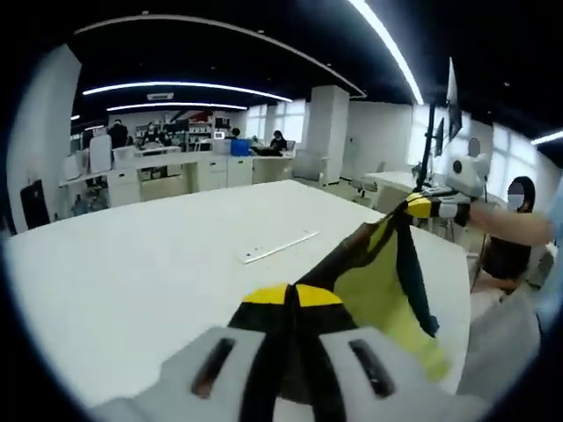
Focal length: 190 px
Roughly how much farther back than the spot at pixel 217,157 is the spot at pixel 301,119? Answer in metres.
2.86m
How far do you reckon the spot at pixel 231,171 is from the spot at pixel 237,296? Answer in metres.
2.22m
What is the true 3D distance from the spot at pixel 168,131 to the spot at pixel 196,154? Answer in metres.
3.34m
